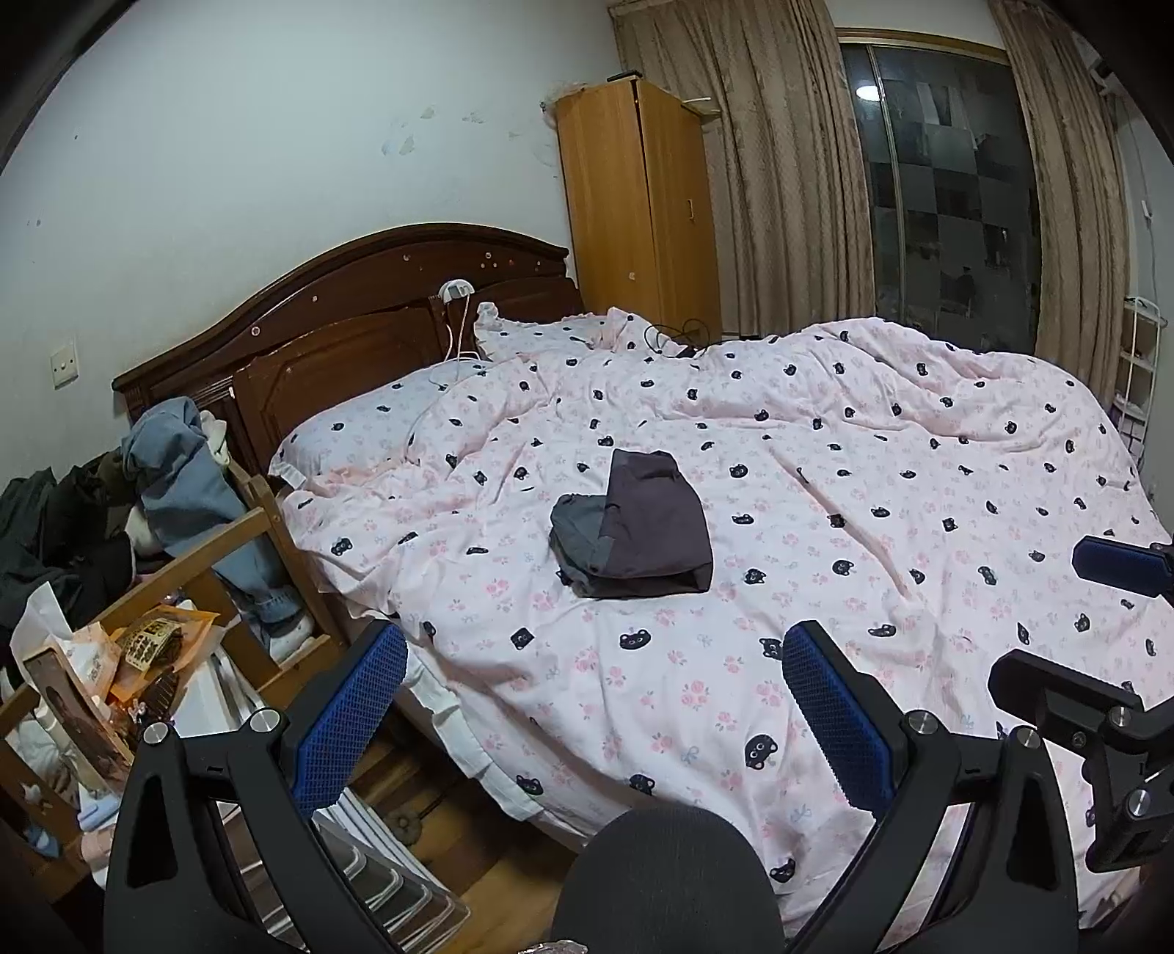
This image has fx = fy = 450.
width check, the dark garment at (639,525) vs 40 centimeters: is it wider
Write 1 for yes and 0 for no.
0
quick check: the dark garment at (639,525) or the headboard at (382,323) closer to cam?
The dark garment
